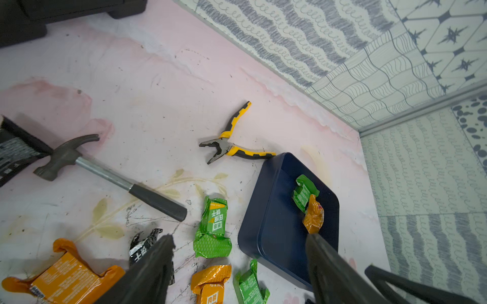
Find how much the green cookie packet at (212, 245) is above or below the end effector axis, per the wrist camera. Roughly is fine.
Down by 0.14 meters
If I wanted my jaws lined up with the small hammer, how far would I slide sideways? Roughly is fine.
Left by 0.20 meters
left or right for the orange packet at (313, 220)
Right
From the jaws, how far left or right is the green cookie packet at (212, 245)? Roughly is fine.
Left by 0.04 meters
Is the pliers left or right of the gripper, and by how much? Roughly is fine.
Left by 0.03 meters
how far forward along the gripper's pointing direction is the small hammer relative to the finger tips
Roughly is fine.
0.10 meters
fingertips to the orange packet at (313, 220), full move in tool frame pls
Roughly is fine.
Right by 0.16 meters; down by 0.21 meters; forward by 0.20 meters
